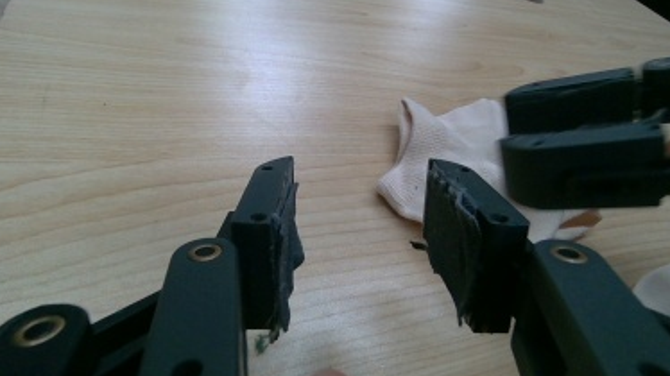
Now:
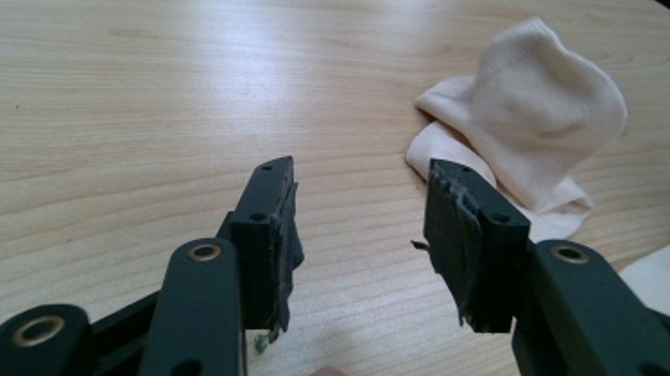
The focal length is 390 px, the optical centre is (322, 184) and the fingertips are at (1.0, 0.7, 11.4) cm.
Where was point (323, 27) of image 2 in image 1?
[360, 42]
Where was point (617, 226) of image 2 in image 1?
[635, 237]
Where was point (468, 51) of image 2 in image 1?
[497, 68]
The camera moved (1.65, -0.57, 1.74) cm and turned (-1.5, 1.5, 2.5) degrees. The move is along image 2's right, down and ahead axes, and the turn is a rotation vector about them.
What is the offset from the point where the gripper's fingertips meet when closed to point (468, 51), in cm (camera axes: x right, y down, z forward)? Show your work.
Same point in image 1: (497, 68)
Lens distortion: small
Corrected for the turn = (497, 68) rotated by (1.5, -1.5, -2.5) degrees = (481, 51)
Disparity in x = 481 − 468 = 13 px
Pixels from centre = 481 − 322 = 159 px
Depth = (focal length × move right − pixels from centre × move ahead) / disparity = (390 × 1.65 − 159 × 1.74) / 13 = (643.5 − 276.66) / 13 = 366.84 / 13 = 28.2 cm
Right of the camera = (x − centre x) × depth / focal length = (468 − 322) × 28.2 / 390 = 10.6 cm
Down from the camera = (y − centre y) × depth / focal length = (51 − 184) × 28.2 / 390 = -9.6 cm
Offset = (right, down, depth) − fingertips = (10.6, -9.6, 28.2) − (1.0, 0.7, 11.4) = (9.6, -10.3, 16.8) cm
Would the fingertips close on that exact spot? no
